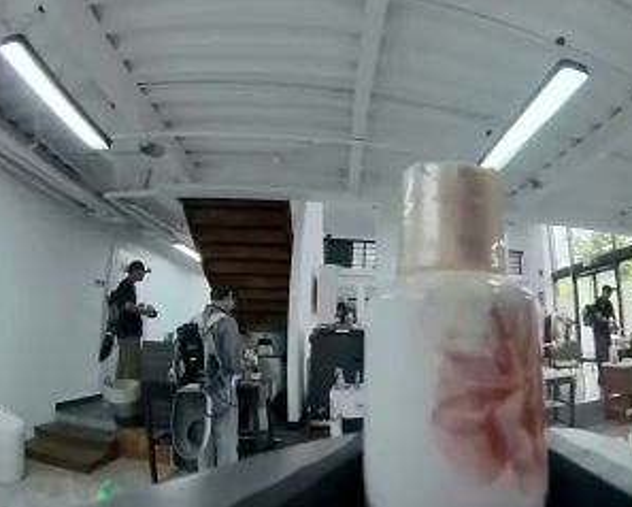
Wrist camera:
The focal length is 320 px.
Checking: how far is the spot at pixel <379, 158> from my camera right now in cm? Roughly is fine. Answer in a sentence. Along the camera's viewing axis, the spot at pixel <379, 158> is 300 centimeters out.
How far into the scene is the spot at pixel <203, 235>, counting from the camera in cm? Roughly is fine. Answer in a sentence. The distance between the lens and the spot at pixel <203, 235> is 429 centimeters.
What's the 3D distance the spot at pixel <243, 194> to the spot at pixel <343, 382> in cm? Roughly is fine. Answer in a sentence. The distance from the spot at pixel <243, 194> to the spot at pixel <343, 382> is 212 centimeters.
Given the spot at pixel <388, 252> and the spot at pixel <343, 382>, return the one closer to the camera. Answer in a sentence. Comparing how far the spot at pixel <388, 252> and the spot at pixel <343, 382> are from the camera, the nearer is the spot at pixel <343, 382>.
